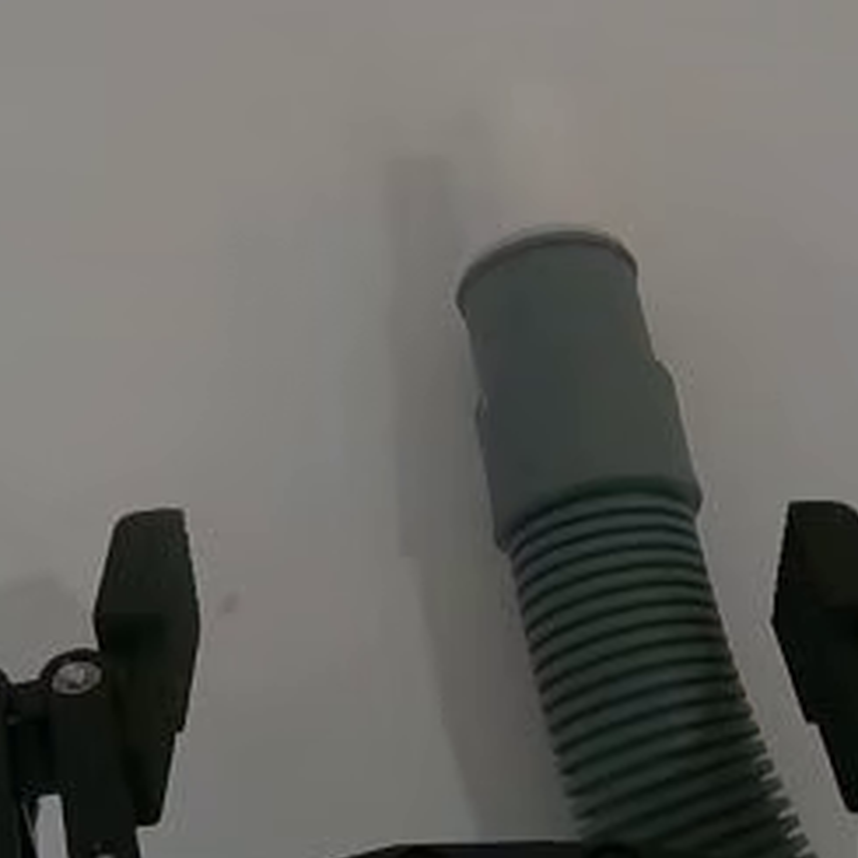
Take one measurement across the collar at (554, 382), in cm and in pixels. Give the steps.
Physical size ≈ 2.5 cm
Edge pixels: (478, 398), (660, 361)
Size in the image = √((660 - 478)² + (398 - 361)²) = 186 px
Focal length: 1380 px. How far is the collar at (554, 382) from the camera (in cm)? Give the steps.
Distance from the camera = focal length · physical size / size in the image = 1380 · 2.5 / 186 = 18.5 cm
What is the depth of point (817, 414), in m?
0.212
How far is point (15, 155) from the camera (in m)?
0.257
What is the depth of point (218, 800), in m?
0.196
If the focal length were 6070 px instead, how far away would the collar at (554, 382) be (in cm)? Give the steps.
Distance from the camera = focal length · physical size / size in the image = 6070 · 2.5 / 186 = 81.6 cm
